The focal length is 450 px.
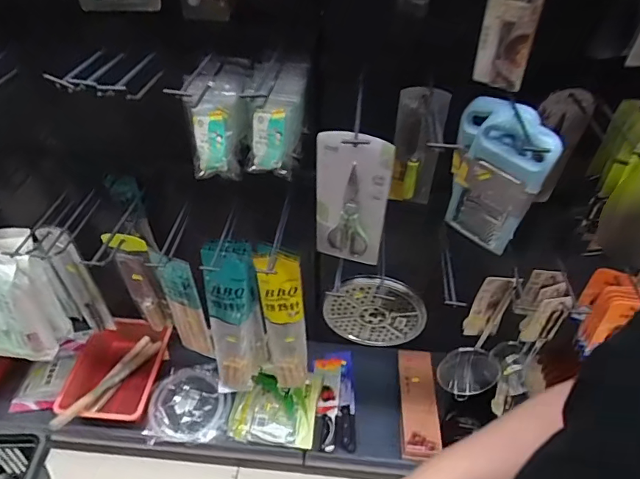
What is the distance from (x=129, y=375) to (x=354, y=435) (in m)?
0.751

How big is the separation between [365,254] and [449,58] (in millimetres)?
529

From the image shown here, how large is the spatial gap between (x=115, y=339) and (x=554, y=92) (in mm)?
1484

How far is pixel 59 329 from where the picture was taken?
115.5cm

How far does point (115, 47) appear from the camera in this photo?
0.895 meters

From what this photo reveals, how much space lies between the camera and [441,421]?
1377mm

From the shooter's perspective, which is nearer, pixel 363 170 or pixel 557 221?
pixel 363 170

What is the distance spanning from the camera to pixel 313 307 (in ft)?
4.935

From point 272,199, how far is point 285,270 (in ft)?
1.035

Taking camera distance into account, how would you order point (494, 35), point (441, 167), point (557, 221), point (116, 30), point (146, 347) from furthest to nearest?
1. point (146, 347)
2. point (557, 221)
3. point (441, 167)
4. point (116, 30)
5. point (494, 35)

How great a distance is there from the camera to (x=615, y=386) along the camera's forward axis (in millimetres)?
844

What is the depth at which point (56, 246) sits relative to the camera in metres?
1.014

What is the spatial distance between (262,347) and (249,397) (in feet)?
1.016

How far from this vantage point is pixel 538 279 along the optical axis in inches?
38.76

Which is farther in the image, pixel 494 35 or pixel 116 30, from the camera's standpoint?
pixel 116 30

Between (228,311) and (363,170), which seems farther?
(228,311)

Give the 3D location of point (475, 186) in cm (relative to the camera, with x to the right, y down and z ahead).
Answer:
(27.5, -9.4, 80.3)

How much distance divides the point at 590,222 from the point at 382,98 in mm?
491

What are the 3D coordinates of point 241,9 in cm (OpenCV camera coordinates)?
(-12.3, -36.0, 71.2)

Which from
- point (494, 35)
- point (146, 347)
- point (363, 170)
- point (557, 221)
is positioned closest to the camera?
point (494, 35)

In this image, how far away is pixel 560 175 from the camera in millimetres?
981

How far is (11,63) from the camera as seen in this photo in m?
0.975

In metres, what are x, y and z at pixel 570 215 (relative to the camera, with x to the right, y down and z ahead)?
(0.740, -0.071, 1.343)
